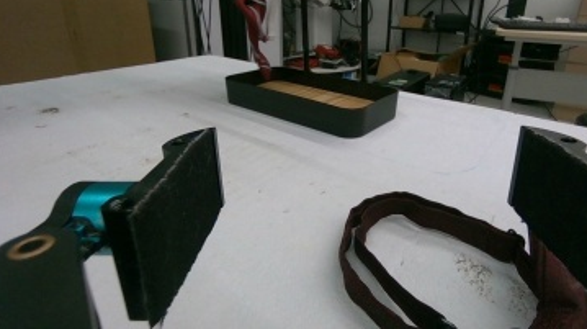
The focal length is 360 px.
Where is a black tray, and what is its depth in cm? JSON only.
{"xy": [344, 121], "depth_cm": 33.7}
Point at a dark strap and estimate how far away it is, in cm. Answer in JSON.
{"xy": [429, 213], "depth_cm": 20.9}
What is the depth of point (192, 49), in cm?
220.7
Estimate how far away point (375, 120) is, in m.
0.356
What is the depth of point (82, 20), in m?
1.681
